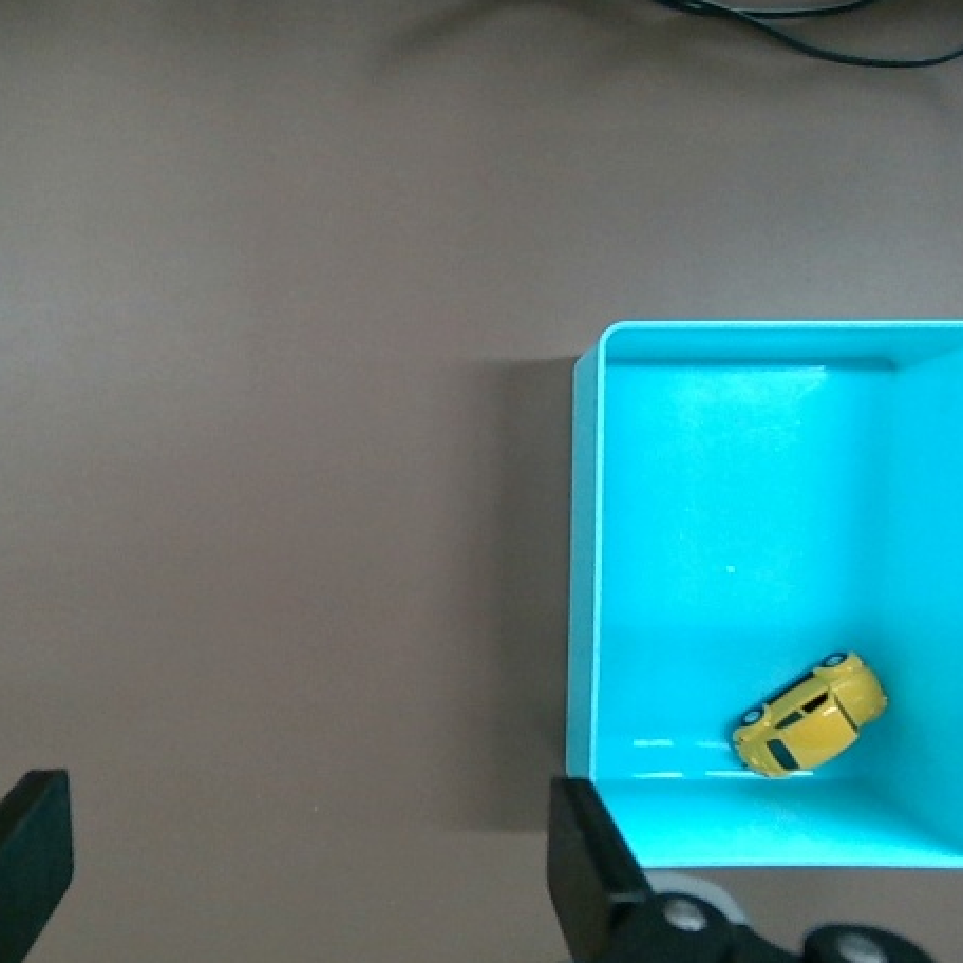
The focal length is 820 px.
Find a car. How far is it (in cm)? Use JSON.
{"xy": [809, 714], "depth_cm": 54.6}
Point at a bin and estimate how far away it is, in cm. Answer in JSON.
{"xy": [588, 619], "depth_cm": 49.8}
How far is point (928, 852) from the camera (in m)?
0.494
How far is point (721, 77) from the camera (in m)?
0.546
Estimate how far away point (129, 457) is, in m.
0.569
